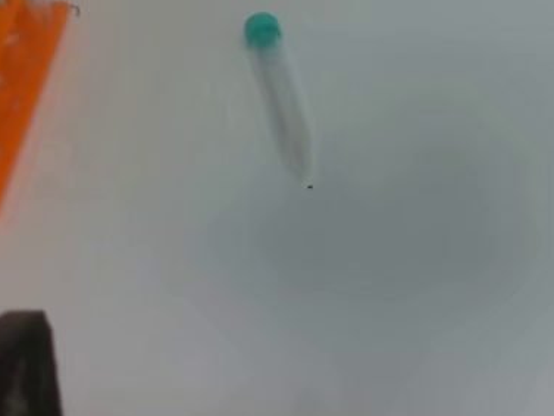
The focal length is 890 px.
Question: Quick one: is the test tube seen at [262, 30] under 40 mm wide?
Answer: yes

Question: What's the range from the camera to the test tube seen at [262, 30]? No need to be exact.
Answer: about 520 mm

